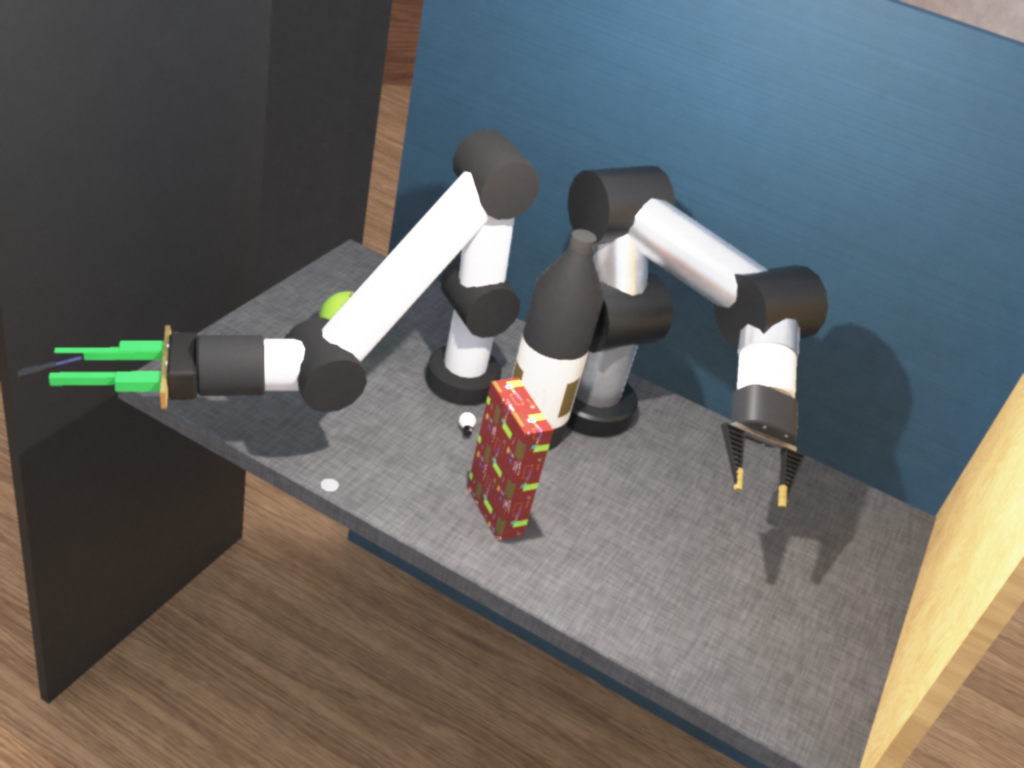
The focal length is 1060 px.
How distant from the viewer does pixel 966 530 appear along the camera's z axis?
118.9cm

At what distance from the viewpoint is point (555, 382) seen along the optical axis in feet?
4.443

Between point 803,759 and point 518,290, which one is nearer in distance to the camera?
point 803,759

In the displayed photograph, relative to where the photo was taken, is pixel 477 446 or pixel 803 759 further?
pixel 477 446

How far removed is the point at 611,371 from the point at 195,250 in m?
0.743

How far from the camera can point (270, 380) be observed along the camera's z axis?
48.76 inches

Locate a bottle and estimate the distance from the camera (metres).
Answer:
[560,331], 1.306 metres

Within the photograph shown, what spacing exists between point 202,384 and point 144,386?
0.207 ft

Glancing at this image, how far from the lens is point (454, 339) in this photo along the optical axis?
1442 millimetres

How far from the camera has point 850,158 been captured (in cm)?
145.6

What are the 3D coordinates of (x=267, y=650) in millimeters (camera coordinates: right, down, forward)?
(-489, 533, 2118)

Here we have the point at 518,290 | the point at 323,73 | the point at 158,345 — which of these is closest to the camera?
the point at 158,345

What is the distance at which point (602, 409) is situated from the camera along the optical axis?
1469 millimetres

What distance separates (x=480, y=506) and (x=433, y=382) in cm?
23.1

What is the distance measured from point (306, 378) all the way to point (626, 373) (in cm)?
45.6

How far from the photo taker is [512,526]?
1275mm

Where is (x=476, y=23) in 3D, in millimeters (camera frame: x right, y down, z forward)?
(-55, -556, 1631)

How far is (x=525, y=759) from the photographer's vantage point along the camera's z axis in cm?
203.7

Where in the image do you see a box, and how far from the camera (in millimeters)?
(508, 458), 1224 millimeters
